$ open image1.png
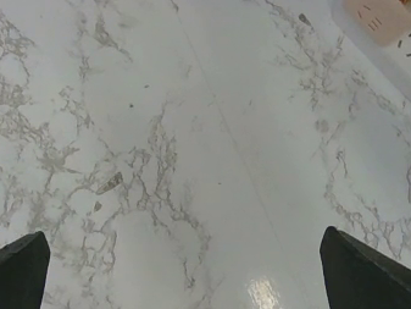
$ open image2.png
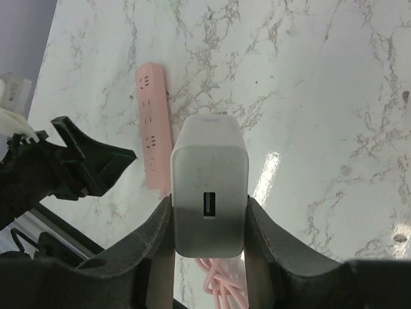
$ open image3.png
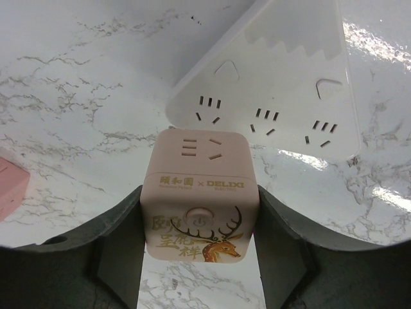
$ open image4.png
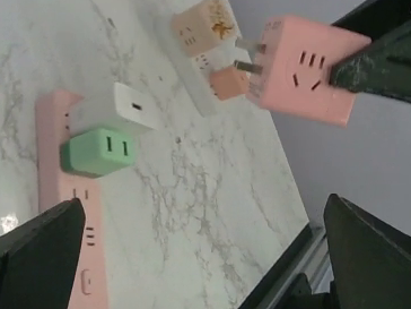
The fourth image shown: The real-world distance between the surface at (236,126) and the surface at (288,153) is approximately 0.26 metres.
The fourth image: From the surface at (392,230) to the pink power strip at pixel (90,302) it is 0.29 metres.
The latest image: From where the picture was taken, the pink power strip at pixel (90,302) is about 0.34 metres away.
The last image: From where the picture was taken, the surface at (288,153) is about 0.95 metres away.
